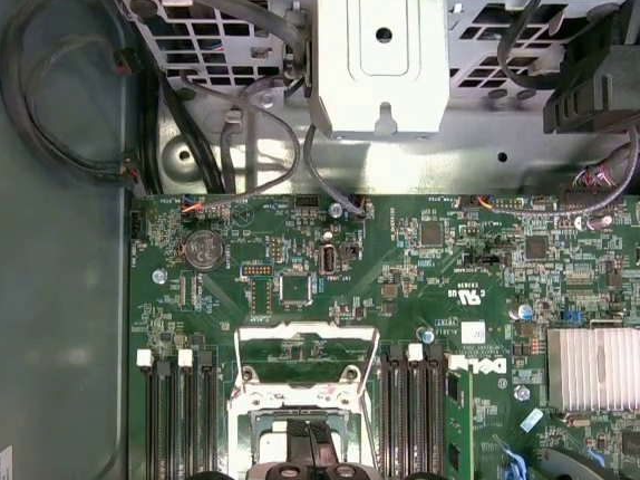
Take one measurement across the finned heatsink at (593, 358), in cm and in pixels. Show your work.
Physical span ≈ 4.3 cm
Opposite edges: (593, 328), (593, 411)
Span in the image = 411 − 328 = 83 px
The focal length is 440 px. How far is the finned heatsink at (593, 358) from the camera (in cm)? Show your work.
Depth = focal length × physical span ÷ span in the image = 440 × 4.3 ÷ 83 = 22.8 cm
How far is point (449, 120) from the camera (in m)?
0.257
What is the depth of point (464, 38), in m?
0.196
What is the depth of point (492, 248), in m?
0.240
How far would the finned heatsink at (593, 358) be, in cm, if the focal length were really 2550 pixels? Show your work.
Depth = focal length × physical span ÷ span in the image = 2550 × 4.3 ÷ 83 = 132.1 cm
